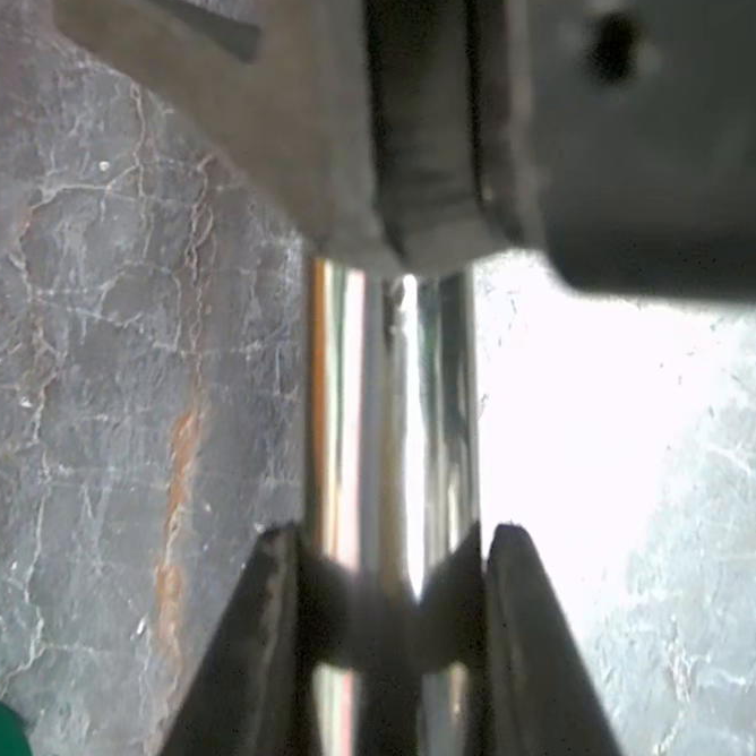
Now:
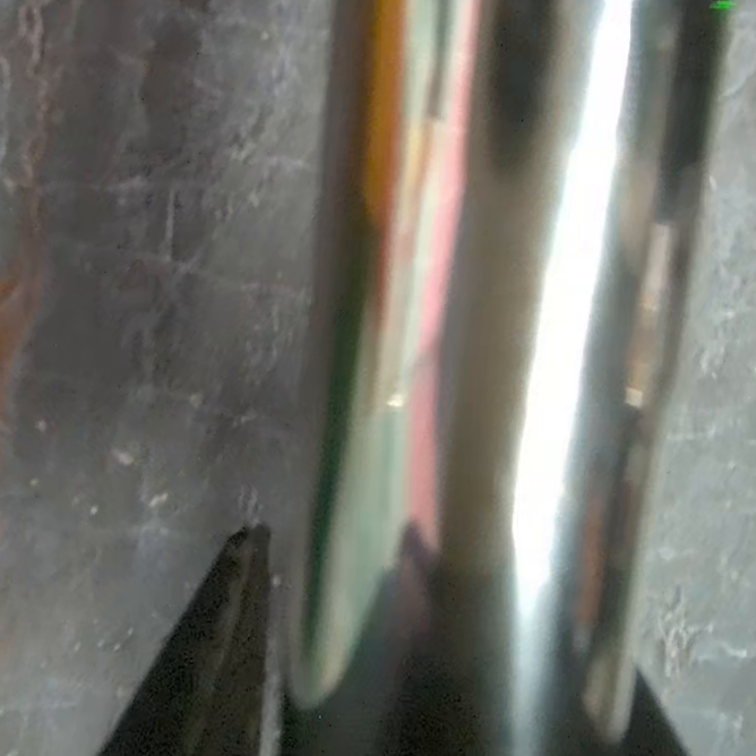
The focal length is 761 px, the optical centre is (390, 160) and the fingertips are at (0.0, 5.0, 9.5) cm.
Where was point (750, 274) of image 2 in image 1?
[684, 372]
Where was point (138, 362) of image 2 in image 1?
[264, 462]
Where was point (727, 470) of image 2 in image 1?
[695, 524]
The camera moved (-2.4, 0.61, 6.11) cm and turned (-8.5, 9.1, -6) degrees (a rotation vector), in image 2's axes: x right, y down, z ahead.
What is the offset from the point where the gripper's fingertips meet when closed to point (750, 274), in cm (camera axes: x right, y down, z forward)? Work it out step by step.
Match in image 1: (684, 372)
Lens distortion: small
Without the rotation = (684, 372) rotated by (8.5, -9.1, 6) degrees = (529, 269)
Disparity in x = 529 − 750 = -221 px
Pixels from centre = 529 − 390 = 139 px
Depth = (focal length × move right − pixels from centre × move ahead) ÷ disparity = (761 × (-2.4) − 139 × 6.11) ÷ (-221) = (-1826.4 − 849.29) ÷ (-221) = -2675.69 ÷ (-221) = 12.1 cm
Right of the camera = (x − centre x) × depth ÷ focal length = (750 − 390) × 12.1 ÷ 761 = 5.7 cm
Down from the camera = (y − centre y) × depth ÷ focal length = (274 − 160) × 12.1 ÷ 761 = 1.8 cm
From the fingertips = (right, down, depth) − fingertips = (5.7, 1.8, 12.1) − (0.0, 5.0, 9.5) = (5.7, -3.2, 2.6) cm
Would the fingertips close on that exact spot? no
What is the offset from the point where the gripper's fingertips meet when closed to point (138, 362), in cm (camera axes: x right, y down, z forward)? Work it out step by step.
Match in image 1: (264, 462)
Lens distortion: small, but non-square pixels can throw off triangulation
Estimated depth ≈ 10.8 cm
Right of the camera ≈ -3.6 cm
Down from the camera ≈ 2.7 cm
From the fingertips = (right, down, depth) − fingertips = (-3.6, 2.7, 10.8) − (0.0, 5.0, 9.5) = (-3.6, -2.3, 1.3) cm
Would the fingertips close on that exact spot? no
